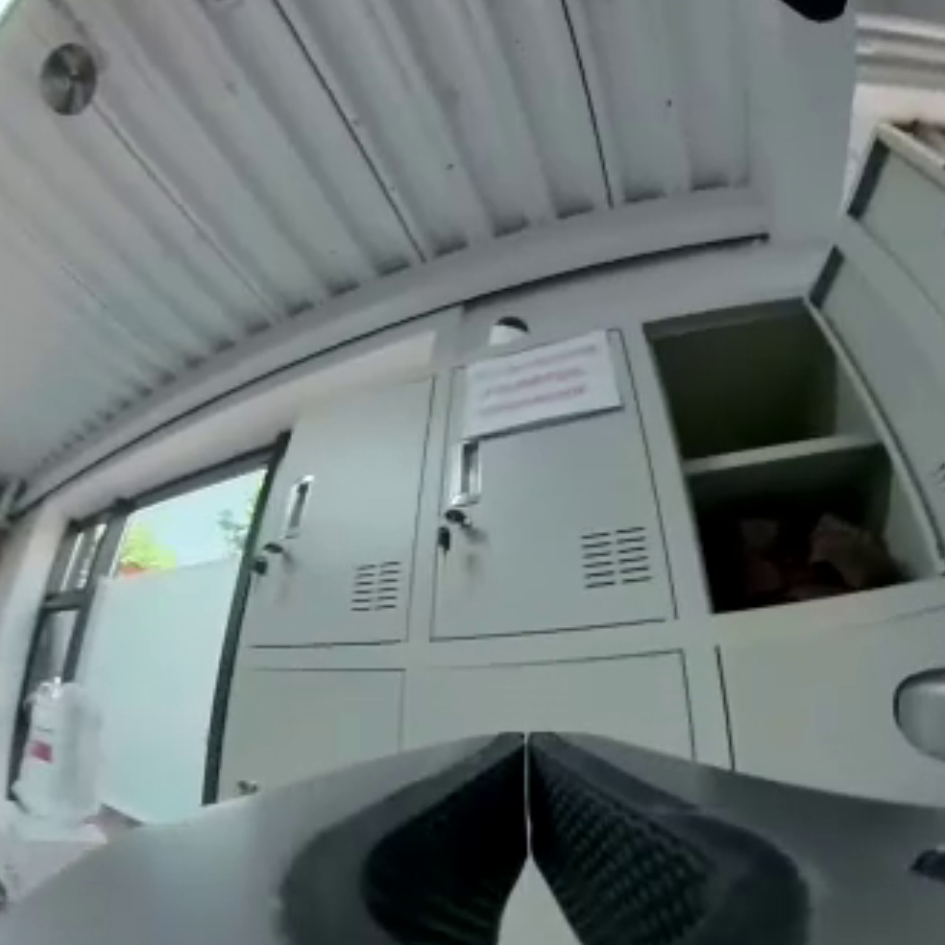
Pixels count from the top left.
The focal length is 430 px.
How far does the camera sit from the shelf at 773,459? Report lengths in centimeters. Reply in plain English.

In this image, the depth of the shelf at 773,459 is roughly 49.0 centimeters.

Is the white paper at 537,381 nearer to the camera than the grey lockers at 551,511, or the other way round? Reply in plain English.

Comparing the grey lockers at 551,511 and the white paper at 537,381, the smaller distance from the camera belongs to the grey lockers.

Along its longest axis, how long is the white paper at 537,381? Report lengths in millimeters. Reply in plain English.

Physically, the white paper at 537,381 is about 211 millimeters in length.

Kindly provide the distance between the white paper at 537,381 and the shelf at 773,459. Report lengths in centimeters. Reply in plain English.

The vector from the white paper at 537,381 to the shelf at 773,459 has a length of 32.3 centimeters.

